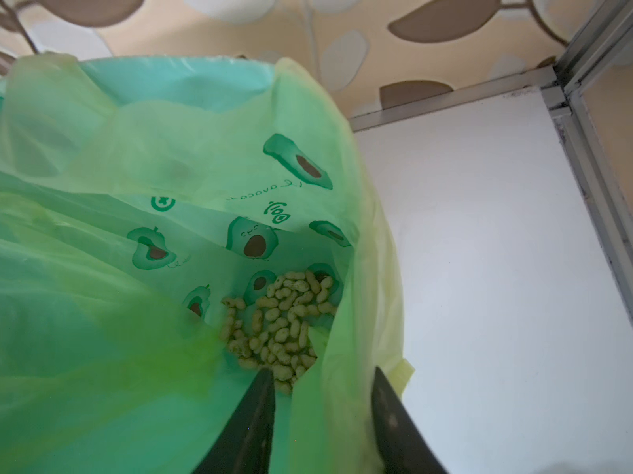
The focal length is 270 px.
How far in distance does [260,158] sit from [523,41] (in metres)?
0.366

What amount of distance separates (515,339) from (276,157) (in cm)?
30.7

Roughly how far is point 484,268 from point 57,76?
0.366 metres

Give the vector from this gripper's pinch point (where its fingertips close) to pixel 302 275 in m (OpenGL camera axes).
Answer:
(-0.017, 0.008, -0.213)

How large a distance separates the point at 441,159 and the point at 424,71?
104 millimetres

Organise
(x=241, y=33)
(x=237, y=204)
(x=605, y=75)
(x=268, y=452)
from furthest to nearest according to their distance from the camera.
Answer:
1. (x=605, y=75)
2. (x=241, y=33)
3. (x=237, y=204)
4. (x=268, y=452)

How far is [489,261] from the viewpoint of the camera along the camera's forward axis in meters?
0.303

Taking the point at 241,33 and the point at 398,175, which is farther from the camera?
the point at 398,175

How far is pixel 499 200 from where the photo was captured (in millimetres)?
315

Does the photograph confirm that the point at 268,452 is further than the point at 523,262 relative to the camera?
No

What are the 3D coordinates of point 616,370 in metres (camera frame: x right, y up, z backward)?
(0.292, -0.121, -0.260)

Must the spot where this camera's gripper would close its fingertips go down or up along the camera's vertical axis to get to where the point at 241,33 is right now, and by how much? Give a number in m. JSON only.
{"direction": "up", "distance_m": 0.229}

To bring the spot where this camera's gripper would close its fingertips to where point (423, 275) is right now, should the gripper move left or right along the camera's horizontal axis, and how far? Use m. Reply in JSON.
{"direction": "right", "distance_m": 0.125}

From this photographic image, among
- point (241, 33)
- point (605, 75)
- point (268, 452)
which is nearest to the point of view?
point (268, 452)

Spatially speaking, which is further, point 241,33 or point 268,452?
point 241,33

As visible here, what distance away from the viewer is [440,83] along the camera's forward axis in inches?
13.73

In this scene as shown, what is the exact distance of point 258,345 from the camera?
300mm

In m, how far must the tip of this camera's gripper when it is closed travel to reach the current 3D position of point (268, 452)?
0.025

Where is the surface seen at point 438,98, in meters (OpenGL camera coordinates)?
(0.167, 0.177, -0.361)

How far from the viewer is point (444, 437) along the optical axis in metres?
0.278

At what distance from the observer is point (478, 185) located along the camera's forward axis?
12.72 inches

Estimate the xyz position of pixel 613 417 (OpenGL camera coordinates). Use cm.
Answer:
(28.0, -16.0, -25.4)

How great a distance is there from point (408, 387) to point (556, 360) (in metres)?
0.149

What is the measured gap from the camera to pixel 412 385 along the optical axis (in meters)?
0.293

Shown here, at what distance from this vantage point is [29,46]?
0.229 meters

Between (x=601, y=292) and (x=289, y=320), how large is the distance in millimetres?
329

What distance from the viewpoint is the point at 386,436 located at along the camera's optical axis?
2.66 inches
